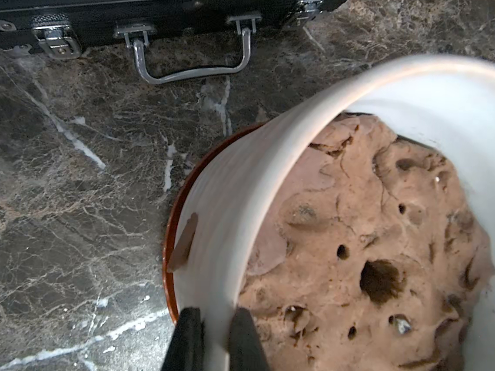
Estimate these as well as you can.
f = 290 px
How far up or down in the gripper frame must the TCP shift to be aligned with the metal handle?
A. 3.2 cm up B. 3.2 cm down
A. 3.2 cm up
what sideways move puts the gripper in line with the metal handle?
0.5 cm to the right
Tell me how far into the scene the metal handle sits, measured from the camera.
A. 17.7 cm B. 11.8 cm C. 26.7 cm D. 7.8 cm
C. 26.7 cm
